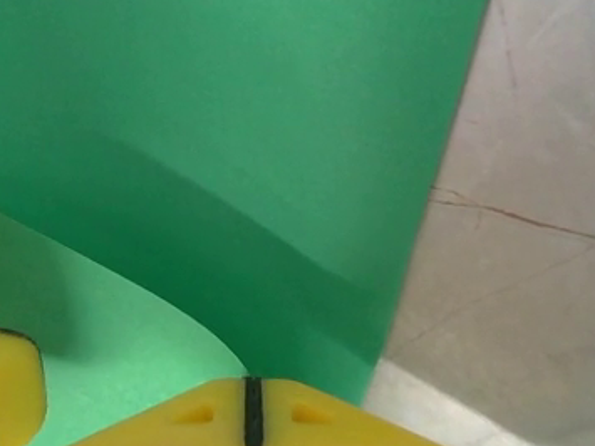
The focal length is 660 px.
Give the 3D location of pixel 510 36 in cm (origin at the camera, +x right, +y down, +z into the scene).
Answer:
(2.5, -2.2, 7.9)

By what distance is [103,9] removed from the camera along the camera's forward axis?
0.108m

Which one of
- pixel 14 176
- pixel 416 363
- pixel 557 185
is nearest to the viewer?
pixel 557 185

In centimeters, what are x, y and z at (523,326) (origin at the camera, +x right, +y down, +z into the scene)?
(3.0, 1.4, 9.2)

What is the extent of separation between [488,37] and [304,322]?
0.173ft

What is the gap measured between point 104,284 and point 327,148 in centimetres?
4.7

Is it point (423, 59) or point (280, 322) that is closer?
point (423, 59)

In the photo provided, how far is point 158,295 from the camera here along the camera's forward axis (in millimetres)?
112

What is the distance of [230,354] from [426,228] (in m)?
0.040

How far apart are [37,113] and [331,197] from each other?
0.201 ft

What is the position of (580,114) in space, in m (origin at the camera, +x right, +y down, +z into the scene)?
(0.033, -0.013, 0.079)

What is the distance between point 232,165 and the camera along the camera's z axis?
0.106 metres

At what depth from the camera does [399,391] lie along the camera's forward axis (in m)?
0.107

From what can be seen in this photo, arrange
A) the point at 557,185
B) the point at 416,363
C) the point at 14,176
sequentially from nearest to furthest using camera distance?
the point at 557,185, the point at 416,363, the point at 14,176

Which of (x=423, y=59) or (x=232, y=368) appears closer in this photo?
(x=423, y=59)

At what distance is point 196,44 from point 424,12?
0.122 ft

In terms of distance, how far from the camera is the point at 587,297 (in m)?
0.086

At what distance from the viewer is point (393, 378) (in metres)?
0.107

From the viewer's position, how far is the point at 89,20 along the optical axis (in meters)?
0.110

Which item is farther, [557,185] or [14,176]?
[14,176]

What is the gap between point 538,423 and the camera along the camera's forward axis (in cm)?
9.7

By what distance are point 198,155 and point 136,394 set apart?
0.043 m

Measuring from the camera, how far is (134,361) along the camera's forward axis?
0.376ft
